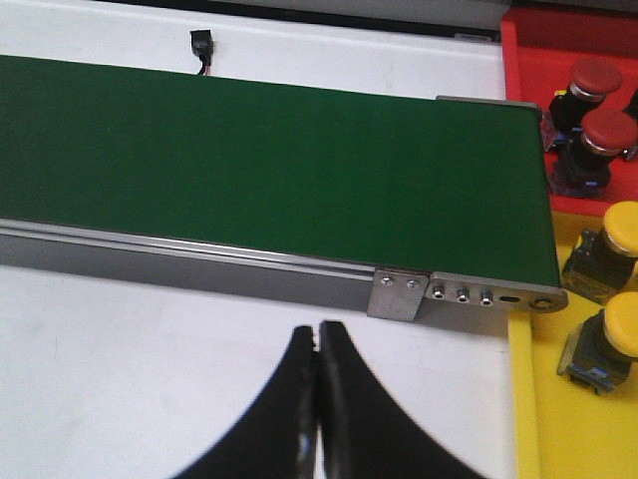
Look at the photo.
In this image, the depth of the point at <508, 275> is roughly 29.4 cm.
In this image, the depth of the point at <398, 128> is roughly 35.9 cm.
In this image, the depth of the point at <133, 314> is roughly 35.7 cm.
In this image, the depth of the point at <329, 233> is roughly 31.1 cm.
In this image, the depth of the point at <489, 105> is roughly 37.0 cm.
